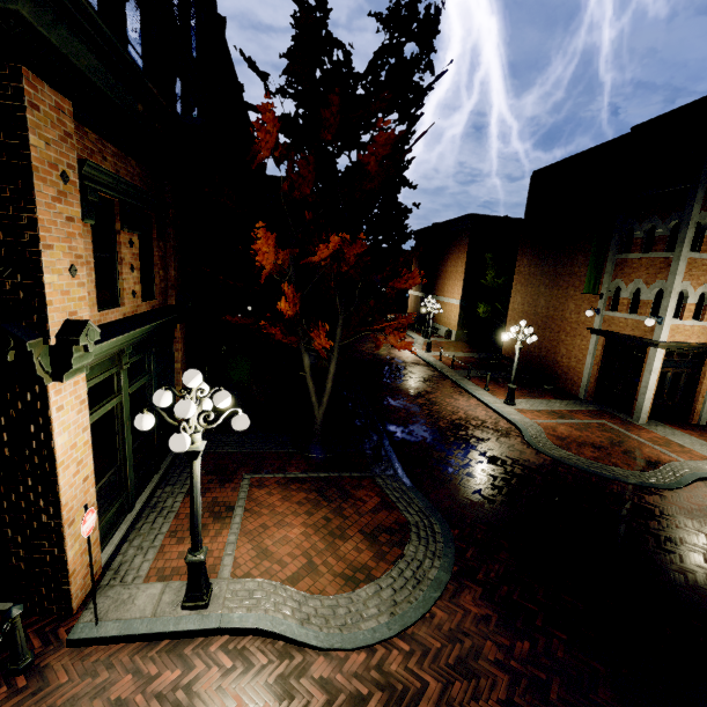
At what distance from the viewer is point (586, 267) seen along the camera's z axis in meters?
18.1

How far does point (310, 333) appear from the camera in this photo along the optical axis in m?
9.32

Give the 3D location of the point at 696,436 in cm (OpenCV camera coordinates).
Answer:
(1302, 317, 1413)

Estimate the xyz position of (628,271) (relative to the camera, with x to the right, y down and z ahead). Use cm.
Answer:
(1179, -351, 1590)

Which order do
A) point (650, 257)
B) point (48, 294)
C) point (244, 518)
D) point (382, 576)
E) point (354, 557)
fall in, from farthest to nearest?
point (650, 257)
point (244, 518)
point (354, 557)
point (382, 576)
point (48, 294)

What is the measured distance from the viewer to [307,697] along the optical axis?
15.4 ft

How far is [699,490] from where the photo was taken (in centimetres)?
1048

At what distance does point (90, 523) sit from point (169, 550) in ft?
7.31

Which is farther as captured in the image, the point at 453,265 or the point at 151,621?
the point at 453,265

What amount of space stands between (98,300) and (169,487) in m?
4.58

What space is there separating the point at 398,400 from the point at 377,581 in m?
9.87

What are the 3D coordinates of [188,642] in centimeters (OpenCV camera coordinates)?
(-235, 411, 524)

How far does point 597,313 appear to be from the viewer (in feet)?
56.5

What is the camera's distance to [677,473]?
11.1 meters

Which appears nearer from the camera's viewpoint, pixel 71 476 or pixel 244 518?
pixel 71 476

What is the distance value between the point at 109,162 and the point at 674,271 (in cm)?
1779

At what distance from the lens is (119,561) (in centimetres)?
635

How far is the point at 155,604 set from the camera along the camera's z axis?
5.62 m

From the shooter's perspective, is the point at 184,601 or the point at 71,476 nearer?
the point at 71,476

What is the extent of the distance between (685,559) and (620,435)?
6.82m

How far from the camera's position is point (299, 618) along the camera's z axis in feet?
18.5

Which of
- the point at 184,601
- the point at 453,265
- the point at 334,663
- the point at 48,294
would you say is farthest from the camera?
the point at 453,265

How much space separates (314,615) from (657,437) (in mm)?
14343
